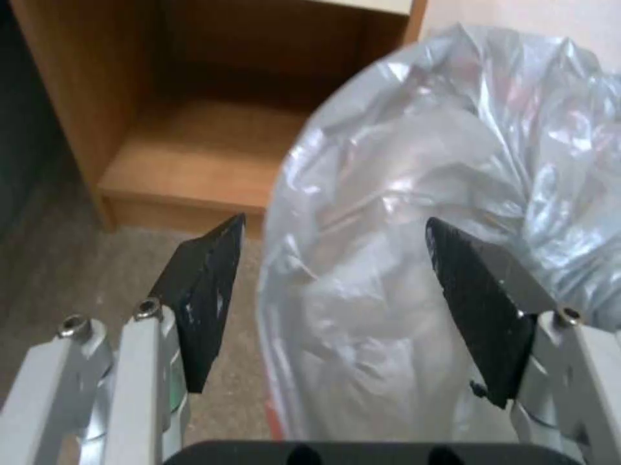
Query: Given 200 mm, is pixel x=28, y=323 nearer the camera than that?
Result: No
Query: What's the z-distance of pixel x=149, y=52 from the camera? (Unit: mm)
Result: 542 mm
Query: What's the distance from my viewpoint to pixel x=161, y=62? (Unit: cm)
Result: 58.9 cm
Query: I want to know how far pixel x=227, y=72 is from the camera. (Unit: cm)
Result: 61.7 cm
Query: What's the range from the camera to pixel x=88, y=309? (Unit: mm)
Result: 412 mm
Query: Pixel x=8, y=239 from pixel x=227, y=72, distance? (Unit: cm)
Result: 40.2 cm
